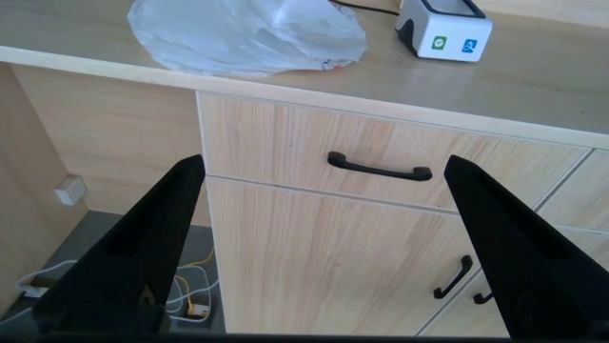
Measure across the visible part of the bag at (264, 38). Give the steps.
Physical size: about 26.1 cm
Opposite edges: (137, 38), (365, 38)
Apparent size = 365 - 137 = 228 px
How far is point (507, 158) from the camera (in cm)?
37.2
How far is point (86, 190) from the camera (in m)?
1.311
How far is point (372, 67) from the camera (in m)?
0.381
